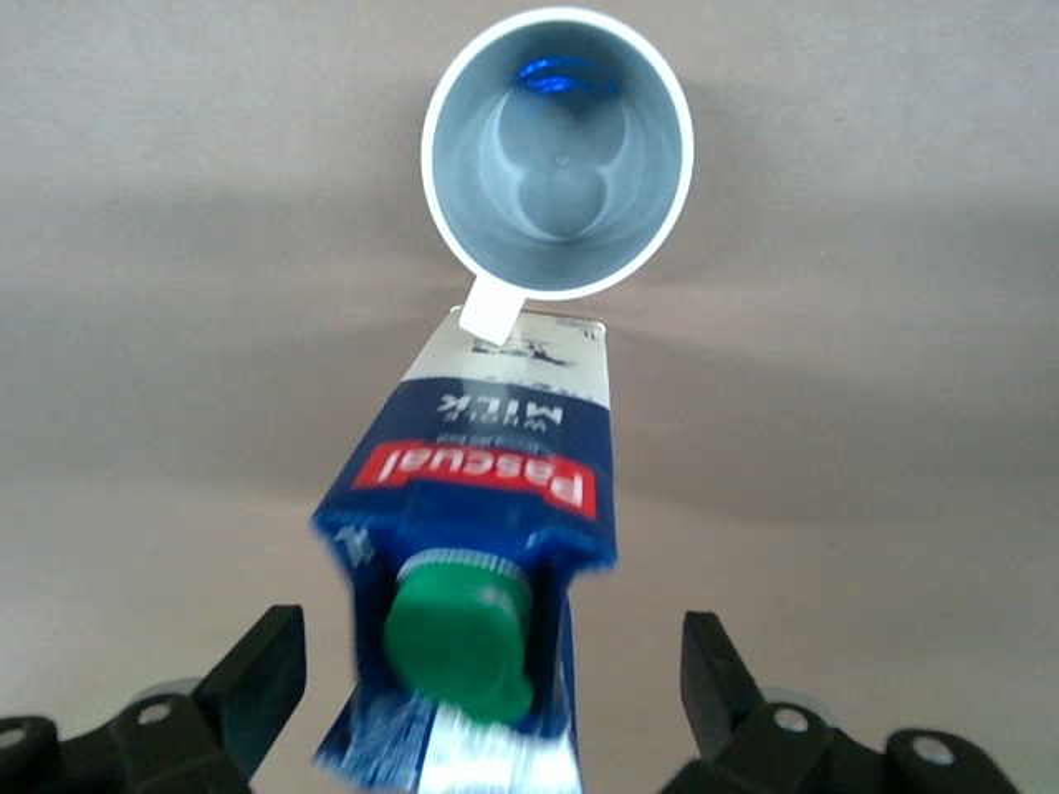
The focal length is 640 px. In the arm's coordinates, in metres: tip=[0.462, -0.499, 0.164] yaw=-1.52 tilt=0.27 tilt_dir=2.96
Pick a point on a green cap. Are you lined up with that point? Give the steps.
Green cap: pixel (454, 636)
Where the gripper would land: (494, 646)
Offset right in the image ≈ -0.004 m
Offset up in the image ≈ 0.025 m
Image right, in the arm's axes = (cos(yaw), sin(yaw)) = (cos(-1.52), sin(-1.52)) = (0.051, -0.999)
Image up, in the arm's axes = (-sin(yaw), cos(yaw)) = (0.999, 0.051)
Move = offset right × image right + offset up × image up = -0.004 × (0.051, -0.999) + 0.025 × (0.999, 0.051) = (0.025, 0.005) m
New position = tip + move = (0.462, -0.499) + (0.025, 0.005) = (0.487, -0.494) m
Distance to move = √(0.025² + 0.005²) = 0.025 m
Lined up (within 0.02 m)? 0.025 ≥ 0.02, so no
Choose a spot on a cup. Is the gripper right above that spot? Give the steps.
Cup: pixel (560, 148)
Where the gripper would land: (494, 646)
Offset right in the image ≈ 0.014 m
Offset up in the image ≈ 0.123 m
Image right, in the arm's axes = (cos(yaw), sin(yaw)) = (cos(-1.52), sin(-1.52)) = (0.051, -0.999)
Image up, in the arm's axes = (-sin(yaw), cos(yaw)) = (0.999, 0.051)
Move = offset right × image right + offset up × image up = 0.014 × (0.051, -0.999) + 0.123 × (0.999, 0.051) = (0.124, -0.008) m
New position = tip + move = (0.462, -0.499) + (0.124, -0.008) = (0.586, -0.507) m
Distance to move = √(0.124² + (-0.008)²) = 0.124 m
Lined up (within 0.02 m)? 0.124 ≥ 0.02, so no
